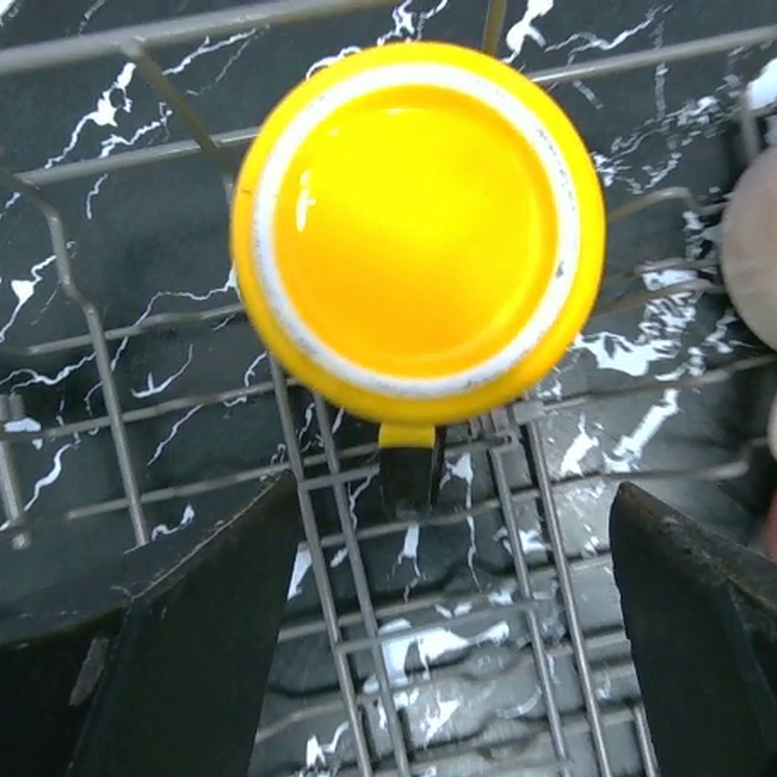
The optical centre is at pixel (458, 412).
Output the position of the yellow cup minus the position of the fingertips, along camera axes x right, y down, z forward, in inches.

(-0.2, -2.5, -0.3)

